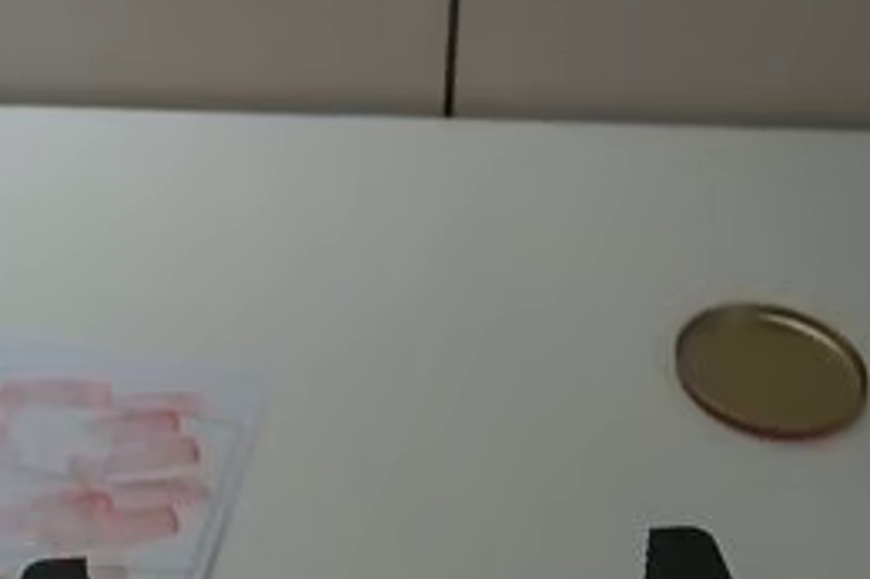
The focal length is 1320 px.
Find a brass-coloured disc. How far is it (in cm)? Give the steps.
Position in the image: (764, 369)
Edges: (678, 348), (863, 394)
Size in the image = sqrt((863 - 678)**2 + (394 - 348)**2) = 191 px
Physical size ~ 6.2 cm
Distance = focal length * physical size / size in the image = 1320 * 6.2 / 191 = 42.8 cm
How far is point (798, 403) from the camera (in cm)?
43.9
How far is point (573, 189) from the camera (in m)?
0.542
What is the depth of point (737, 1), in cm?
55.2
